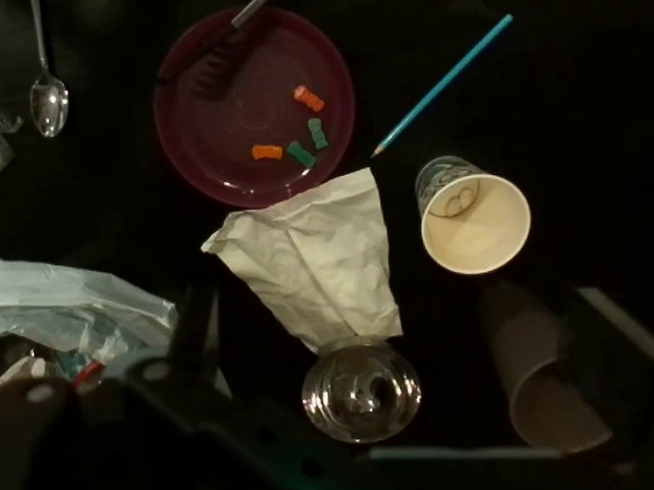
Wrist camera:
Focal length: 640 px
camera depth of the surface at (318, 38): 57.9 cm
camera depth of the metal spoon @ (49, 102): 58.3 cm
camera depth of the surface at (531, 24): 59.8 cm
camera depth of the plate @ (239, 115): 60.9 cm
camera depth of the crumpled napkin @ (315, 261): 66.2 cm
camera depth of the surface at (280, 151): 62.2 cm
